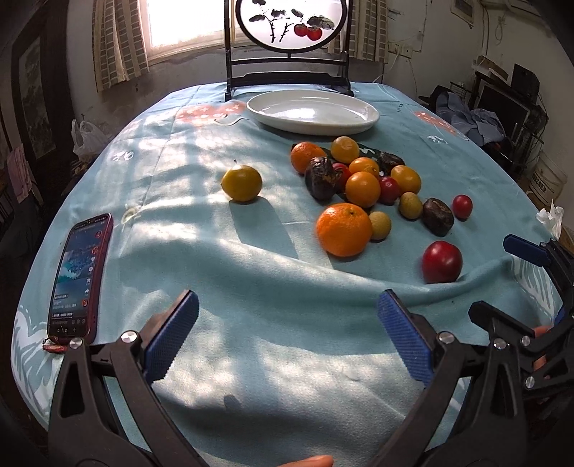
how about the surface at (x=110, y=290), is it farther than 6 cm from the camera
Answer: Yes.
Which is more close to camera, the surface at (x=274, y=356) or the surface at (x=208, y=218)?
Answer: The surface at (x=274, y=356).
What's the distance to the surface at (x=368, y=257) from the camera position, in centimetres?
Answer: 18.2 cm.
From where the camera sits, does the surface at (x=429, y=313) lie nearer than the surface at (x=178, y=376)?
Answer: No.
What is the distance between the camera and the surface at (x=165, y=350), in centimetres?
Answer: 6.9 cm.
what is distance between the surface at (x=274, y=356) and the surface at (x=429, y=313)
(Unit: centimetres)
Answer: 12.2 cm.
